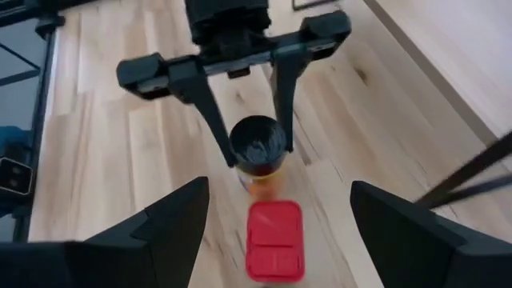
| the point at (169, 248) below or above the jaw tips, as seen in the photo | Below |
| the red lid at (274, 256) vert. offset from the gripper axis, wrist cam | Down: 102 mm |
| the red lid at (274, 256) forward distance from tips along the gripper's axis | 70 mm |
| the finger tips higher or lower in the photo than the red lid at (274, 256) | Higher |
